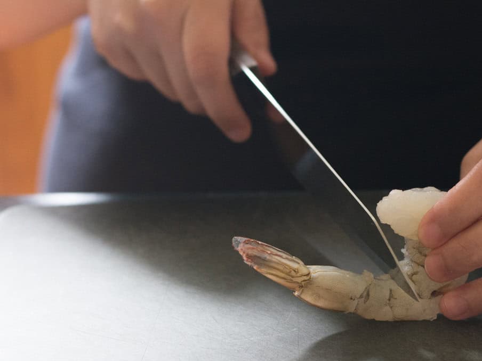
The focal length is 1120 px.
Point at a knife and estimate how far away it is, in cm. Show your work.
Location: (327, 185)
Edge pixels: (232, 52), (416, 299)
Apparent span = sqrt((416 - 232)**2 + (299 - 52)**2) = 308 px
Physical span ~ 15.4 cm
Depth = focal length * physical span / apparent span = 1120 * 15.4 / 308 = 56.0 cm
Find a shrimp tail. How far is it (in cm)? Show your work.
Location: (273, 262)
Edge pixels: (231, 239), (307, 280)
Apparent span = sqrt((307 - 231)**2 + (280 - 239)**2) = 86 px
Physical span ~ 4.0 cm
Depth = focal length * physical span / apparent span = 1120 * 4.0 / 86 = 52.1 cm
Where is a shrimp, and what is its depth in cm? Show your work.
Location: (362, 284)
Edge pixels: (248, 264), (466, 275)
Apparent span = sqrt((466 - 248)**2 + (275 - 264)**2) = 218 px
Physical span ~ 10.5 cm
Depth = focal length * physical span / apparent span = 1120 * 10.5 / 218 = 53.9 cm
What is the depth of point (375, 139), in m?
0.739
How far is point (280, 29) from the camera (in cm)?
72.0
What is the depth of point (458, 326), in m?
0.542
